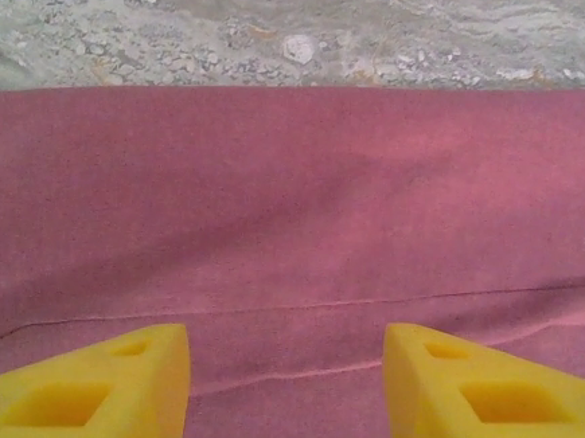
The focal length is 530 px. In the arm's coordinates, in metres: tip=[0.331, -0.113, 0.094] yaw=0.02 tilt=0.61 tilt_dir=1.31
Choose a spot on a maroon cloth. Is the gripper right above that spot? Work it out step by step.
Maroon cloth: at (27, 227)
Spot straight below the gripper: (240, 297)
Error right in the image ~ -0.066 m
Error up in the image ~ 0.022 m
Image right, in the arm's axes = (cos(yaw), sin(yaw)) = (cos(0.02), sin(0.02)) = (1.000, 0.020)
Image up, in the arm's axes = (-sin(yaw), cos(yaw)) = (-0.020, 1.000)
Move = error right * image right + error up * image up = -0.066 * (1.000, 0.020) + 0.022 * (-0.020, 1.000) = (-0.066, 0.021) m
Goal = tip + move = (0.331, -0.113) + (-0.066, 0.021) = (0.265, -0.092) m
Length of the move = sqrt((-0.066)**2 + 0.021**2) = 0.069 m
Lined up (within 0.02 m)? 0.069 >= 0.02, so no
